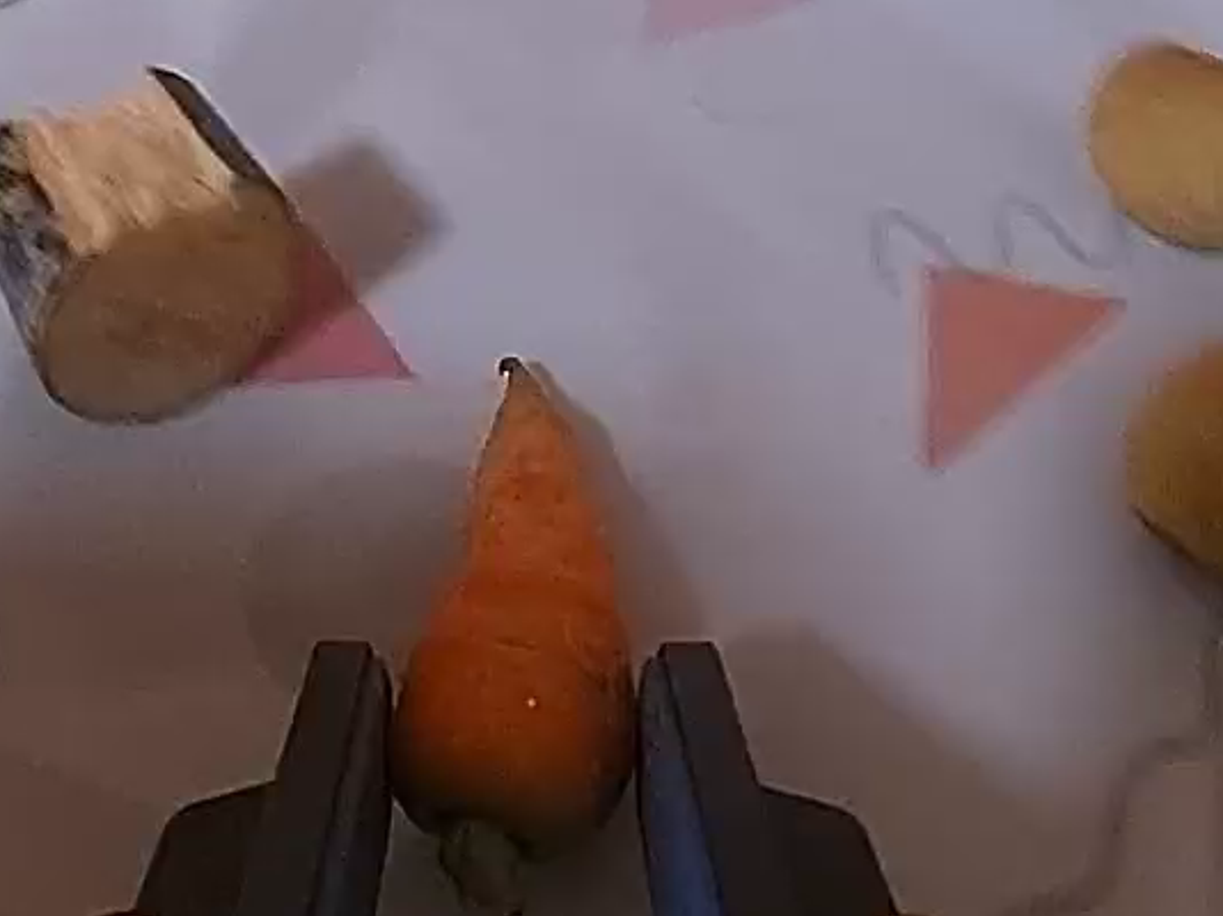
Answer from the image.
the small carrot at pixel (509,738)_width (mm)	18
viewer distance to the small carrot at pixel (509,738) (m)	0.11
